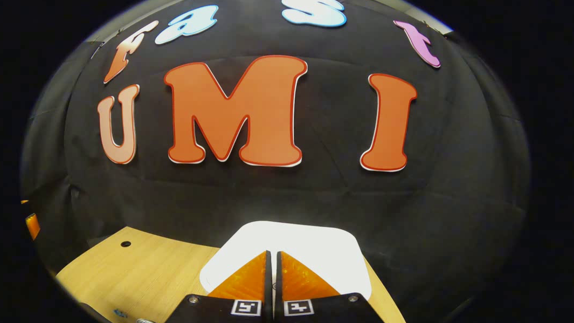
Query: What's the distance between pixel 165,146 and pixel 157,126? (Unit: inches) Reply in plain English.
Result: About 2.6 inches, straight-line.
Query: How far does pixel 157,126 lie from the point of view of this shot? (Unit: inches) Reply in plain English.
Result: The camera is 13.5 inches from pixel 157,126.
Query: Pixel 370,247 vs pixel 165,146, which is nearer the lens? Reply in plain English.
Result: Pixel 165,146, I think.
